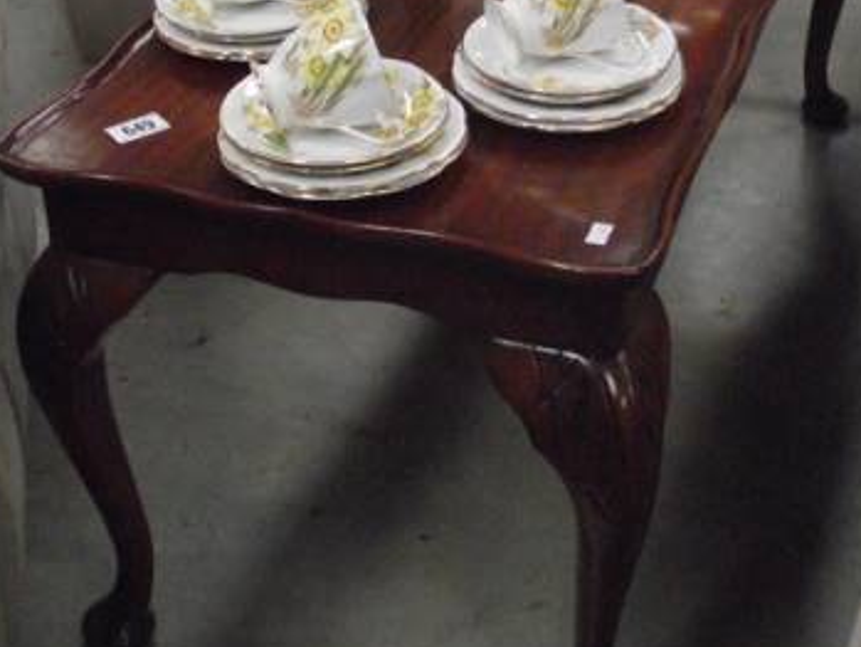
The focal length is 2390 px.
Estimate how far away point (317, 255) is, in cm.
166.0
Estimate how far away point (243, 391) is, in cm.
212.7
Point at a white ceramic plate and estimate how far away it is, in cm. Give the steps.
Pixel: (351, 183)
Endpoints: (238, 179), (462, 151)
Apparent span = √((462 − 238)² + (179 − 151)²) = 226 px
True span ≈ 15.6 cm
Depth = focal length × true span ÷ apparent span = 2390 × 15.6 ÷ 226 = 165.0 cm
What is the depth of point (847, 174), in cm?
245.4
